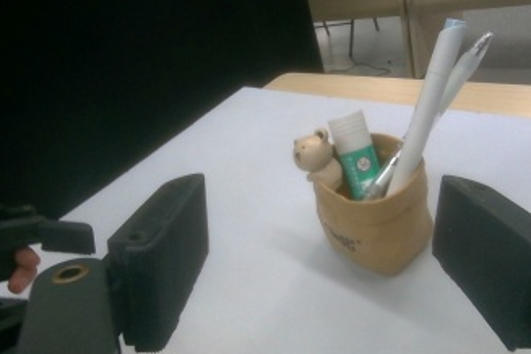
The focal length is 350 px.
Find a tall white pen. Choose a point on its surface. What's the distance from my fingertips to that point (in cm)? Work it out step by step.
Where the fingertips would meet: at (316, 192), depth ≈ 11.2 cm
Tall white pen: at (450, 38), depth ≈ 18.5 cm
Forward = object depth - fingertip depth = 18.5 - 11.2 = 7.3 cm
Right of the fingertips ≈ 7.7 cm
Down from the fingertips ≈ -7.7 cm
Straight-line distance = sqrt(forward^2 + right^2 + down^2) = sqrt(7.3^2 + 7.7^2 + (-7.7)^2) = 13.1 cm
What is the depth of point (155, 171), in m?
0.490
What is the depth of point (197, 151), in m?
0.496
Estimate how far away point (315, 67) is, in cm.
146.5
